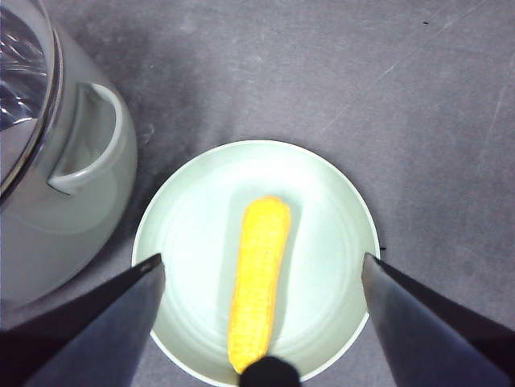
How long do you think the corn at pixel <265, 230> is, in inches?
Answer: 5.0 inches
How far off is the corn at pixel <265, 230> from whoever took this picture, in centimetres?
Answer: 28.4 centimetres
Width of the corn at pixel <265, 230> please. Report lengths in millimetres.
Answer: 31 millimetres
